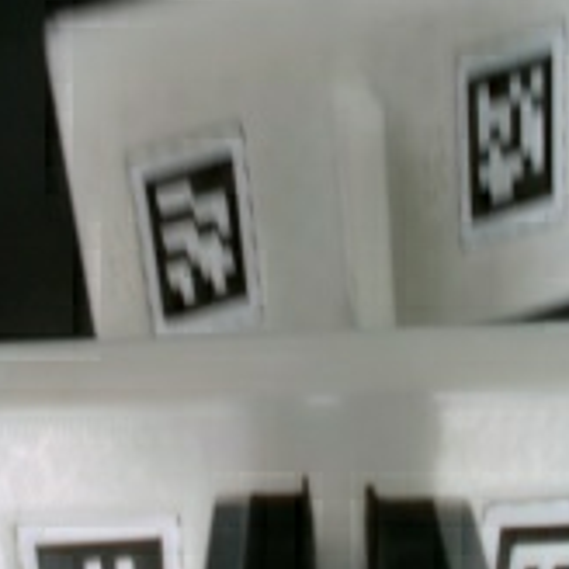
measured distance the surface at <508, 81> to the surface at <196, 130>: 71 millimeters.
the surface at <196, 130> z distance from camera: 121 millimeters.
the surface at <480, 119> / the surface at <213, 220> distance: 63 millimeters.
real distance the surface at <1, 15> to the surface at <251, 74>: 57 millimeters.
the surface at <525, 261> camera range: 133 millimeters.
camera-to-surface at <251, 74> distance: 119 millimeters.
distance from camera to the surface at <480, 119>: 125 millimeters.
